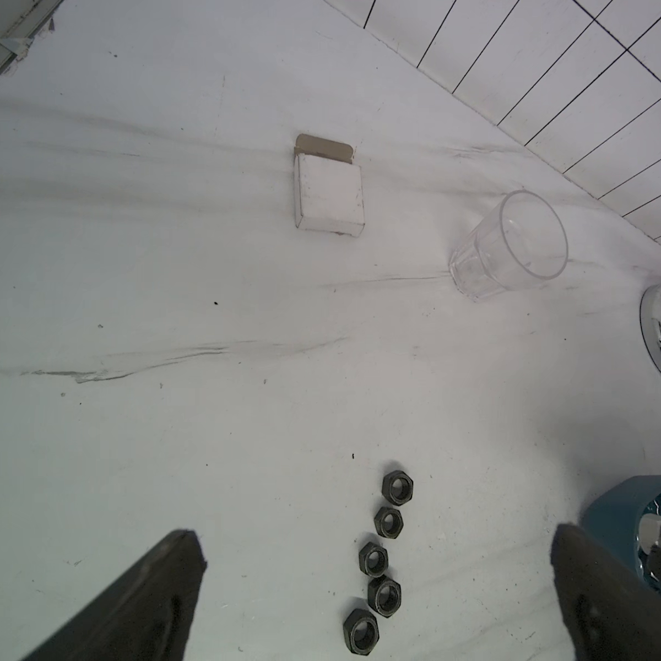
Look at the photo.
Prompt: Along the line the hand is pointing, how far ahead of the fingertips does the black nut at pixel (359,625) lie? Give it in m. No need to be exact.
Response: 0.10

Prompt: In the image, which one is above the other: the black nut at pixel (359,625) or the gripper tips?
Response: the gripper tips

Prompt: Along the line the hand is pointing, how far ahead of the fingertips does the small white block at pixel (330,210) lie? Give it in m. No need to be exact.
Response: 0.29

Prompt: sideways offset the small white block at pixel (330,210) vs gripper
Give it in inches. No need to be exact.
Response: left: 1

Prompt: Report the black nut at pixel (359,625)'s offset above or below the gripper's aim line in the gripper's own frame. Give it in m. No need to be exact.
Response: down: 0.23

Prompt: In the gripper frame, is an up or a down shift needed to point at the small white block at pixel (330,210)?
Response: up

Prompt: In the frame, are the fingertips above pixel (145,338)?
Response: no

